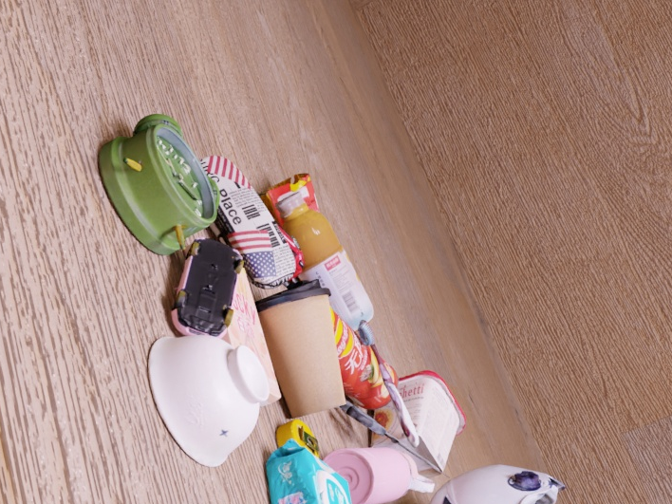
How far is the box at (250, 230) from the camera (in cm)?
94.7
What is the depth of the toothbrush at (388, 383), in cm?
107.1
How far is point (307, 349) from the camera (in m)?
0.886
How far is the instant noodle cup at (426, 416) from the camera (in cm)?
118.4
